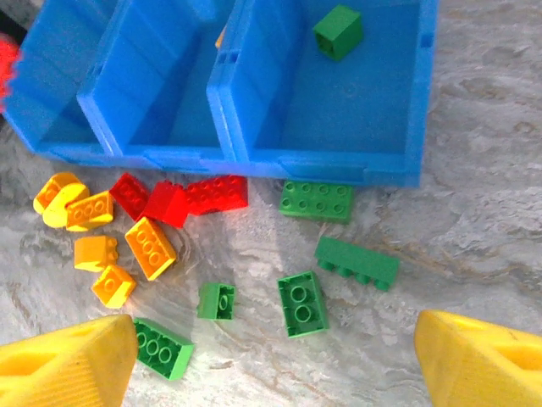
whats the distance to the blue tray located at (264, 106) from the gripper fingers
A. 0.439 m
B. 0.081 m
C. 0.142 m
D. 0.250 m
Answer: D.
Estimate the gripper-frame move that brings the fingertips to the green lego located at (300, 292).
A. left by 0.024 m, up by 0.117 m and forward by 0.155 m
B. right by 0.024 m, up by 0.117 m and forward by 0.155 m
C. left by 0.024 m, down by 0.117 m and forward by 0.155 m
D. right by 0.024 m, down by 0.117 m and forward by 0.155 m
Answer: D.
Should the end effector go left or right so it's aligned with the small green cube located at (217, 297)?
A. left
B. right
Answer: A.
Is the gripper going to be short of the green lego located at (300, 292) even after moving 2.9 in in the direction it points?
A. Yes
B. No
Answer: A.
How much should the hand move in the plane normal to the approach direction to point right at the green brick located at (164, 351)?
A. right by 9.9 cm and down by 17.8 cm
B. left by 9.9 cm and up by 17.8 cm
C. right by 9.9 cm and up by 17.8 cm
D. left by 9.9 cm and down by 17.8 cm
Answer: D.
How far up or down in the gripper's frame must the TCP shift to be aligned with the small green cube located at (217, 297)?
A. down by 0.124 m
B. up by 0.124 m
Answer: A.
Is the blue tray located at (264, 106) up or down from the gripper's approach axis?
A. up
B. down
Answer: A.
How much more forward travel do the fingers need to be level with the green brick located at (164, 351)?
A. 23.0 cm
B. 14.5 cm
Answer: B.
